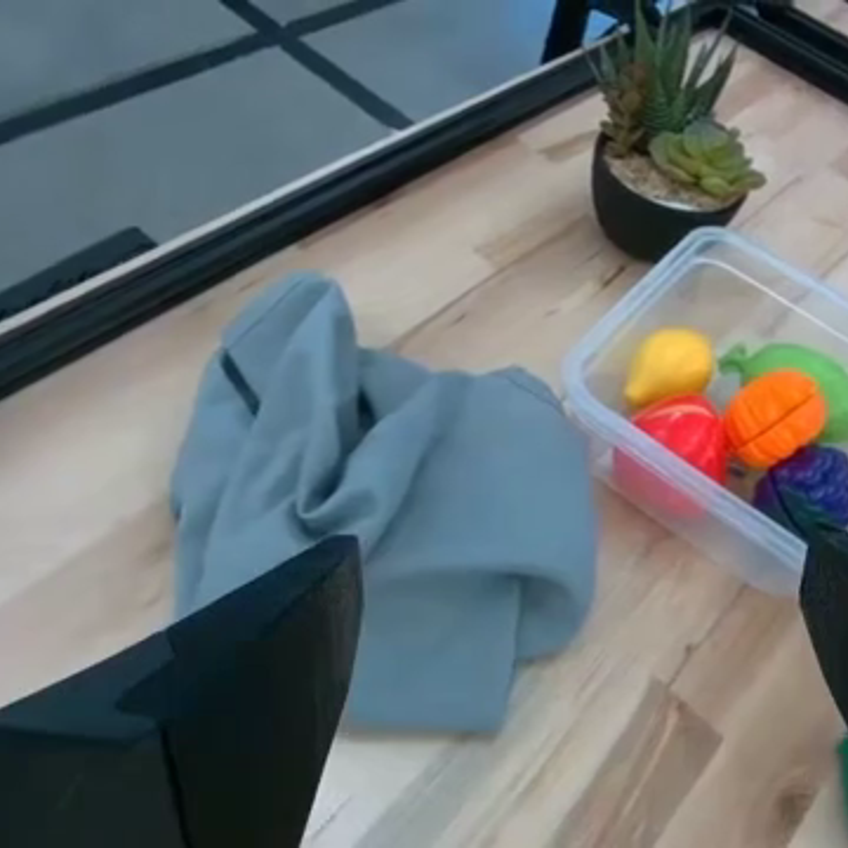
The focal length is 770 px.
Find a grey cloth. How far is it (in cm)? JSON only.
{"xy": [371, 448], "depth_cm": 30.7}
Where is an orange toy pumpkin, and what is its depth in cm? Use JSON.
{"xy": [773, 413], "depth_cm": 37.5}
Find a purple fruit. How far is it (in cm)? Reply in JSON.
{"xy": [816, 479], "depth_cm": 36.8}
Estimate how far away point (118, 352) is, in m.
0.40
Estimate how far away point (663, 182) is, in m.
0.47
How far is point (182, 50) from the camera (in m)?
1.94
